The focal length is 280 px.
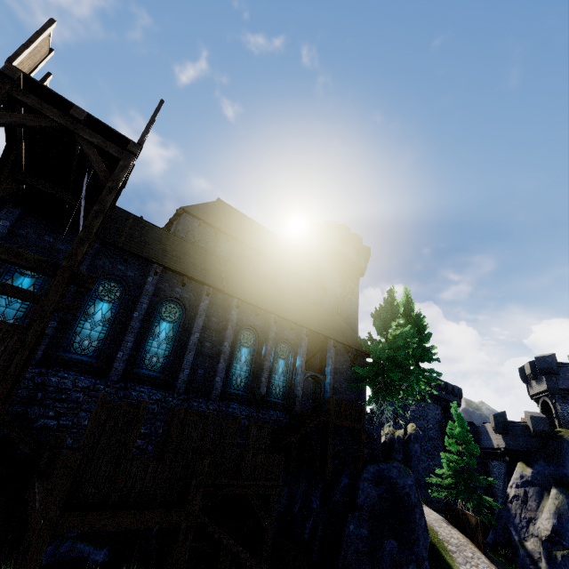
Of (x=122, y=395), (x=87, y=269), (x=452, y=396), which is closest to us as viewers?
(x=122, y=395)

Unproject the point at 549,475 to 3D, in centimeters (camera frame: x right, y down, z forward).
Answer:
(2250, 1617, 2412)

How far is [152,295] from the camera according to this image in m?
14.8

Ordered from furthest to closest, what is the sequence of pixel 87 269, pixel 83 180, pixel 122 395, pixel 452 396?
pixel 452 396
pixel 87 269
pixel 122 395
pixel 83 180

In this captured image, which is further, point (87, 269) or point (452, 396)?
point (452, 396)

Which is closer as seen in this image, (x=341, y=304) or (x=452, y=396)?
(x=341, y=304)

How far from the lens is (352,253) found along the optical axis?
108ft

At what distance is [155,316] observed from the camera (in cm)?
1462

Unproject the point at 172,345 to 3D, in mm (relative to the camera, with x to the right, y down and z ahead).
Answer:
(-5874, 3181, 14859)

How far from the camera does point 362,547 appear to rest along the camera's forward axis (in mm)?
15133

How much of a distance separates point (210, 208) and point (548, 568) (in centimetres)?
3647

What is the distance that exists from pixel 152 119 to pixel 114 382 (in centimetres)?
1078

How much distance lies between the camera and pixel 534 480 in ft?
80.5

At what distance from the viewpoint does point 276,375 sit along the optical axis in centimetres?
1867

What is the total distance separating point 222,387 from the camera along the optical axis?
16.0 m

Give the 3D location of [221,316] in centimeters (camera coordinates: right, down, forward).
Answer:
(-377, 190, 1711)

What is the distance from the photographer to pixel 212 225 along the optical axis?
21328 millimetres

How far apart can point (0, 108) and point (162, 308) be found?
9.64 metres

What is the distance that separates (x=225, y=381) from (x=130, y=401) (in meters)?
5.01

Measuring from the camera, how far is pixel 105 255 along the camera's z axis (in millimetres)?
13859

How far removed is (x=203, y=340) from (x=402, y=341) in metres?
14.0

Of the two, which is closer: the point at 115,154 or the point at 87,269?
the point at 115,154

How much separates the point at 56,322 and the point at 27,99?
8.15m
